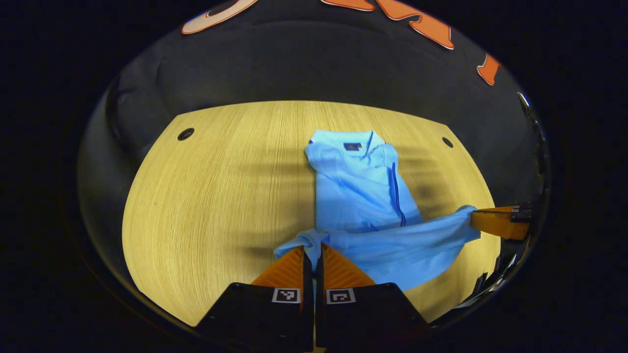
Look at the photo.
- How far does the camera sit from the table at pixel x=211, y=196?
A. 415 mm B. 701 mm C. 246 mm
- C.
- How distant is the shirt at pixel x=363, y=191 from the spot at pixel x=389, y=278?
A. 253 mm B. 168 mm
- B.
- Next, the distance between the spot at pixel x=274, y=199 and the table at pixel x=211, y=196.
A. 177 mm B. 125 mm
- B.
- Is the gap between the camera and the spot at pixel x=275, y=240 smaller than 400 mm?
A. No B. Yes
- B.
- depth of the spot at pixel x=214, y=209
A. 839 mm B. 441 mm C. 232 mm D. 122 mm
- C.
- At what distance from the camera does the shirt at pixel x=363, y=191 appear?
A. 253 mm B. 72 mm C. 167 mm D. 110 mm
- A.
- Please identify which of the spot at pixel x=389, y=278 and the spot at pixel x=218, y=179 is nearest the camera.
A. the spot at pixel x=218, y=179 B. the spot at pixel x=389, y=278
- B.
